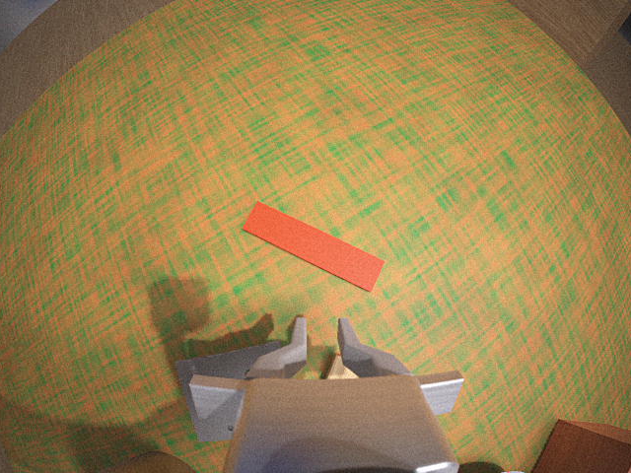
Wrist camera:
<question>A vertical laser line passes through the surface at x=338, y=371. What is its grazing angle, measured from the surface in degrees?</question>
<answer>90°</answer>
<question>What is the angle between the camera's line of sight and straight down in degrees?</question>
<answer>14°</answer>
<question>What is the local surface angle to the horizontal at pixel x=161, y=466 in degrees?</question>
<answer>82°</answer>
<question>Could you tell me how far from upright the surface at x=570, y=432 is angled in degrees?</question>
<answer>0°</answer>
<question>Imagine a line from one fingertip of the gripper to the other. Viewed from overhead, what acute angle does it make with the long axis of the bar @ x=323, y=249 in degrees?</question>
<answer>27°</answer>
